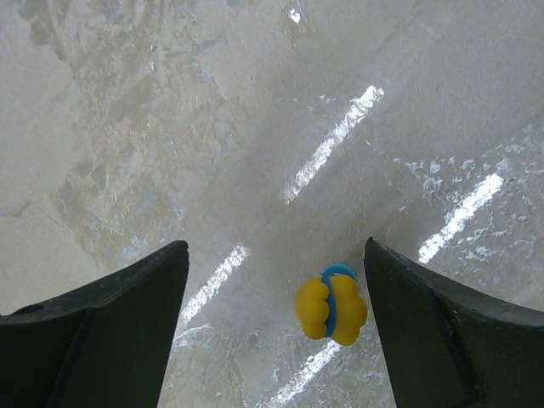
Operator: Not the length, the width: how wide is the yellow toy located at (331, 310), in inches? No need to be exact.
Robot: About 1 in, judging by the image.
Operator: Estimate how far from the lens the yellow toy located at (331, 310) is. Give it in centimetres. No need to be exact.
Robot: I'd say 14 cm.
